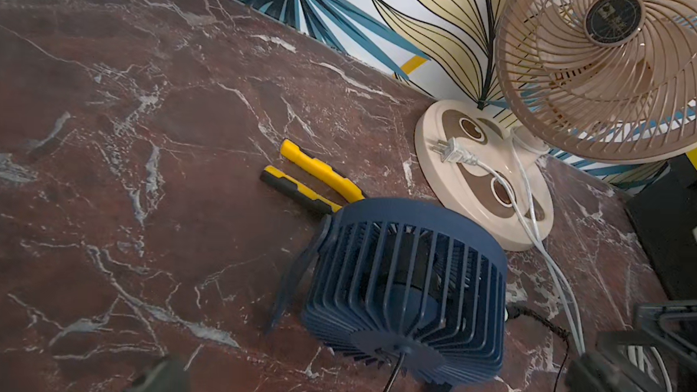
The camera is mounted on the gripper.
In this wrist-cam shot, is the beige desk fan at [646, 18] right of the fingers? Answer in JSON.

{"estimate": true}

The yellow pliers sideways from the fingers: how far (m)? Answer in JSON. Count right as positive.

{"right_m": -0.058}

From what the wrist cam shows, up or down to be dead-on the beige desk fan? Answer in JSON.

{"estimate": "up"}

Determine if the end effector, advanced 0.2 m along its pointing direction, would still be short of the beige desk fan. Answer in JSON.

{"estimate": true}

